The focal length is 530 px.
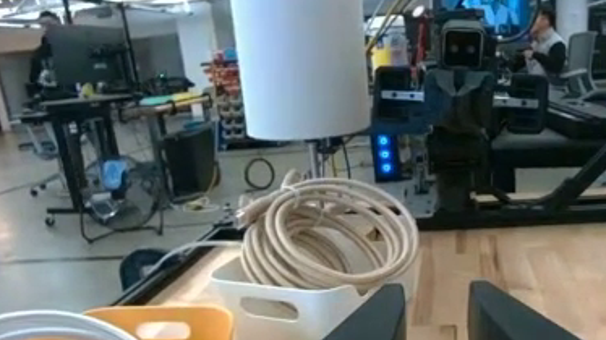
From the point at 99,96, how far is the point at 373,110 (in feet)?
10.794

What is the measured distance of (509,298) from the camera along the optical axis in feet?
0.291

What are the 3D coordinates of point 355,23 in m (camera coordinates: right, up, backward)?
(0.062, 0.166, -0.607)

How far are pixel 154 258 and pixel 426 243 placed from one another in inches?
13.91

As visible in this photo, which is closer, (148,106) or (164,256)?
(164,256)

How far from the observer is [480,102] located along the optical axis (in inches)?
21.58

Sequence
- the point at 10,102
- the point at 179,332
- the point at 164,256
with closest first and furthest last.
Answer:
the point at 179,332, the point at 164,256, the point at 10,102

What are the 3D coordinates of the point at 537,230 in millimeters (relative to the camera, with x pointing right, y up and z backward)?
(275, -70, -581)

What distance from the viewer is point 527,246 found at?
54.7 centimetres

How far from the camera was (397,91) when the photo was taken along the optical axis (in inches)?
23.17

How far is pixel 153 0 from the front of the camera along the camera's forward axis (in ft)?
16.562

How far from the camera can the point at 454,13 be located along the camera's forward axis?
574 millimetres

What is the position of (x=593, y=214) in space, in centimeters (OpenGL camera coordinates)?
(35.9, -5.3, -60.0)

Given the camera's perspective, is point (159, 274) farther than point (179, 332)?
Yes

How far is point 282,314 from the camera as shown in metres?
0.455

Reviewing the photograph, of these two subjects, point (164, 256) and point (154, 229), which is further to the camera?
point (154, 229)

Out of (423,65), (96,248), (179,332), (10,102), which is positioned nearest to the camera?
(179,332)

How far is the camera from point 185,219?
3463 mm

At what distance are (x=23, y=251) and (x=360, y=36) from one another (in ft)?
10.867

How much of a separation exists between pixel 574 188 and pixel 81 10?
17.306 feet

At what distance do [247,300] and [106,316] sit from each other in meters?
0.111

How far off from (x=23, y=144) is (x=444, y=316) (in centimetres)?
615.4

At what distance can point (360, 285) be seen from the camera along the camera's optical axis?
448 mm
